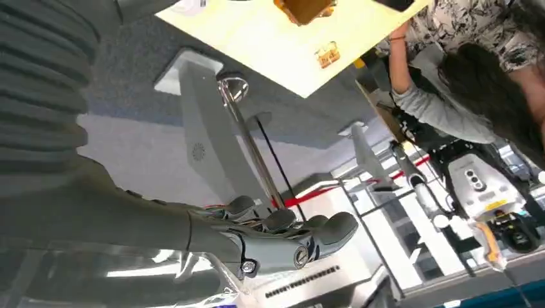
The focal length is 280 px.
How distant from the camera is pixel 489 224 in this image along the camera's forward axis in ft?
4.946

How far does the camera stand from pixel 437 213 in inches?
65.72

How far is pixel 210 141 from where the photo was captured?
1277mm

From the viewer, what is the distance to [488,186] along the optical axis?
1.453 metres

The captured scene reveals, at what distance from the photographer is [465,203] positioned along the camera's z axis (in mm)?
1517

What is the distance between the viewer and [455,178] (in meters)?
1.571

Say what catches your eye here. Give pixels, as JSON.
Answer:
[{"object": "card", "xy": [327, 54]}]

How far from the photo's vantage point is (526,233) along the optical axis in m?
1.394
